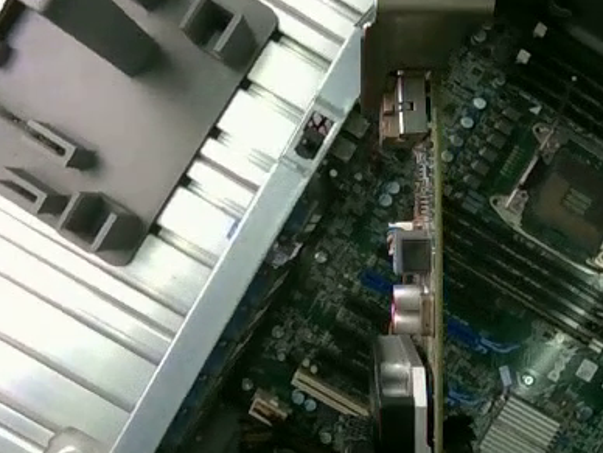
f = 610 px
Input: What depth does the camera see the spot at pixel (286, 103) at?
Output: I'd say 43.8 centimeters.
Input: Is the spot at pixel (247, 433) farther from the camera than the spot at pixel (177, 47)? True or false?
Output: False.
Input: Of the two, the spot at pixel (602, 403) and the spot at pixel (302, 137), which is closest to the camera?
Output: The spot at pixel (302, 137) is the nearer one.
